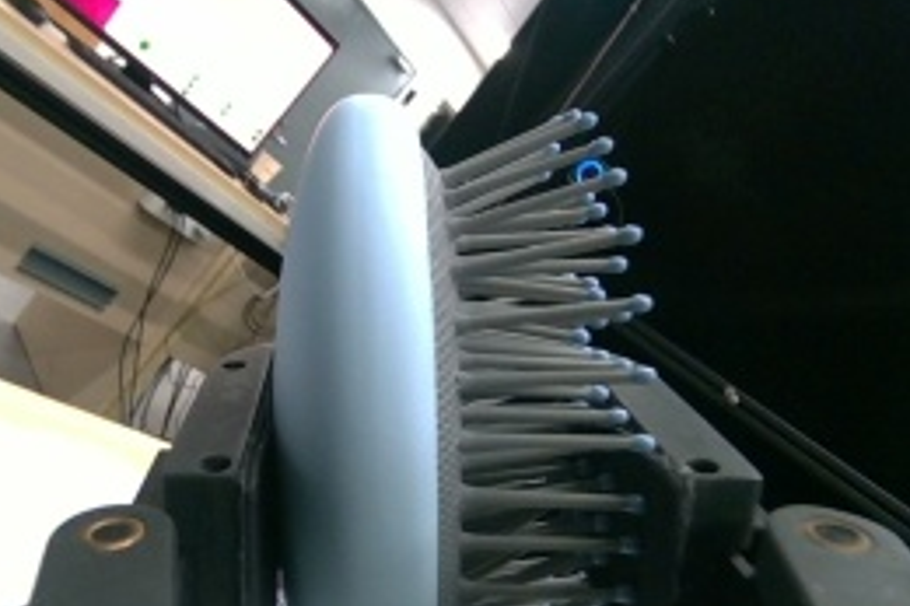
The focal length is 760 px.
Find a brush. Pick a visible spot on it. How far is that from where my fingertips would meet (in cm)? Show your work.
Where the fingertips would meet: pixel (409, 414), depth ≈ 11.4 cm
Brush: pixel (463, 509), depth ≈ 8.5 cm
Forward = object depth − fingertip depth = 8.5 − 11.4 = -2.9 cm
Right of the fingertips ≈ 0.4 cm
Down from the fingertips ≈ 0.9 cm
Straight-line distance = √(forward² + right² + down²) = √((-2.9)² + 0.4² + 0.9²) = 3.1 cm
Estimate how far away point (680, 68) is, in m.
1.442
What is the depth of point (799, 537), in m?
0.069
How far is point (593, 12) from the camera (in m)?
1.451
